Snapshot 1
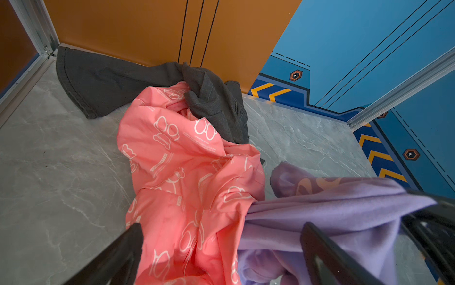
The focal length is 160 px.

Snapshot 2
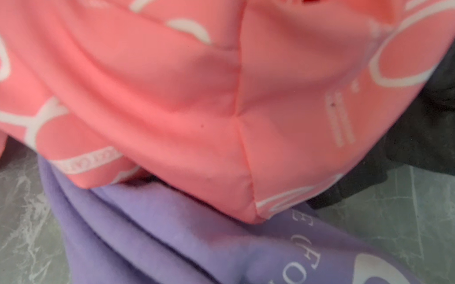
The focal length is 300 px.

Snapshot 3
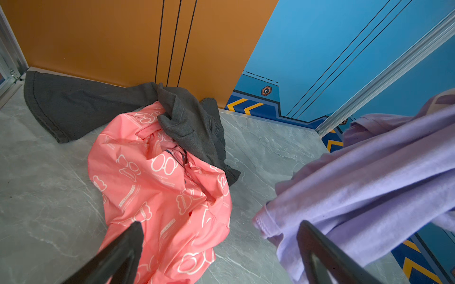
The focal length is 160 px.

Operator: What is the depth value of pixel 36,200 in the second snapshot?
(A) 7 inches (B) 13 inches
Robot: (A)
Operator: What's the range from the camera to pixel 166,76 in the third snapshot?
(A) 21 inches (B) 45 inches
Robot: (A)
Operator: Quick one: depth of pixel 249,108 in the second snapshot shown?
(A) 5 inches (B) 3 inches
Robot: (B)
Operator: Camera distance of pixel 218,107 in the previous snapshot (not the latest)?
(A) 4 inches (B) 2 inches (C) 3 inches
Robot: (C)
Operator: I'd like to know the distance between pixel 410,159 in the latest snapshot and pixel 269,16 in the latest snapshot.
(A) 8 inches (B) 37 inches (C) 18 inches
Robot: (C)
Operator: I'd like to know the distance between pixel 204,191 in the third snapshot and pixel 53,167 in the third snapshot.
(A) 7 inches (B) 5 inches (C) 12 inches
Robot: (C)
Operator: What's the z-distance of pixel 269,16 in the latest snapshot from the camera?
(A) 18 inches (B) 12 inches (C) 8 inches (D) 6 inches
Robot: (A)
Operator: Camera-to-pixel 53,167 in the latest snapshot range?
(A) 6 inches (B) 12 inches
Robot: (B)
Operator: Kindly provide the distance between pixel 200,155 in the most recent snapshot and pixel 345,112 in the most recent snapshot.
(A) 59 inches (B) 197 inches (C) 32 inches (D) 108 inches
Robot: (C)
